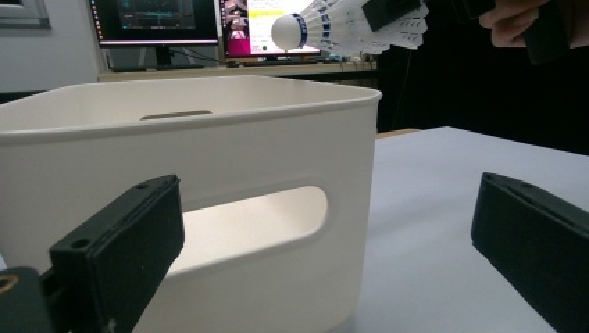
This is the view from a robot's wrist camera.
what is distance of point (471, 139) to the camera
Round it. 60 centimetres
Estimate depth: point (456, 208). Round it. 34 centimetres
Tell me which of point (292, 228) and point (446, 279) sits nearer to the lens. point (446, 279)
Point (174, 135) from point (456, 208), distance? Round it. 33 centimetres
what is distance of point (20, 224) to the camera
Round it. 10 centimetres
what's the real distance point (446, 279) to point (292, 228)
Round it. 14 centimetres
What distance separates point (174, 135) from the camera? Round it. 11 centimetres
